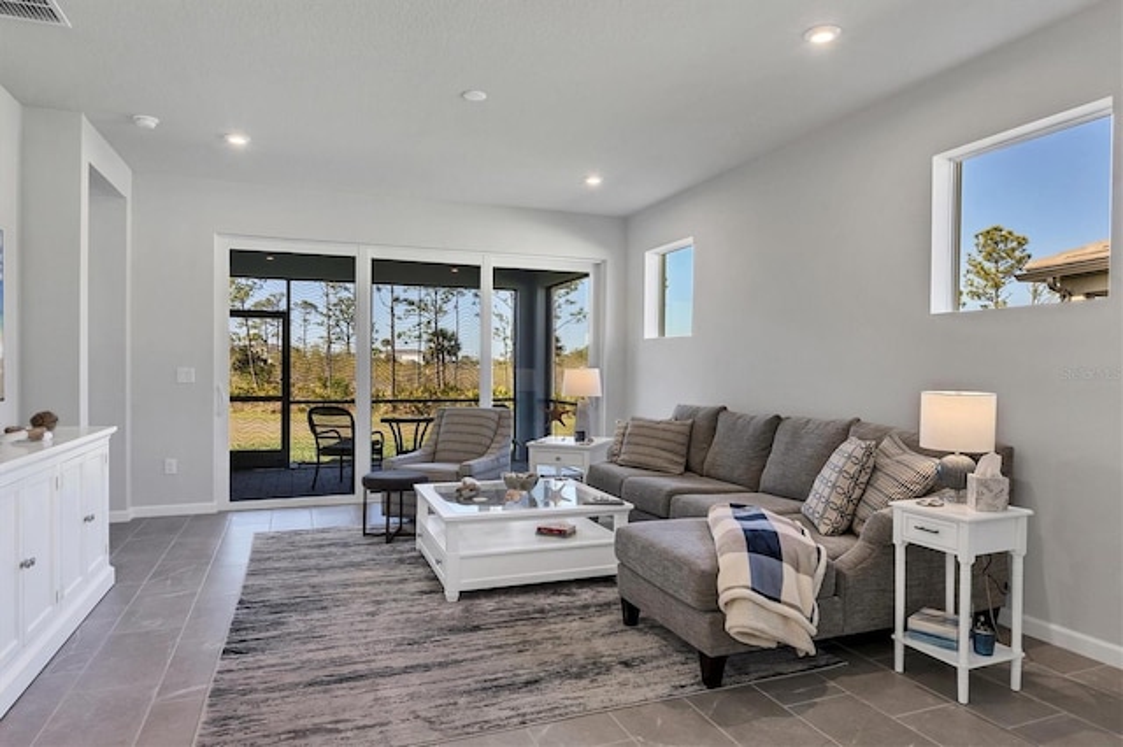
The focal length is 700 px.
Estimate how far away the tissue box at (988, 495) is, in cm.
260.7
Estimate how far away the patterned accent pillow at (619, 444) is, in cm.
521.9
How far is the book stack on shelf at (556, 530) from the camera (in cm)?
399.0
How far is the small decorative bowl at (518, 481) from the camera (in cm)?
429.3
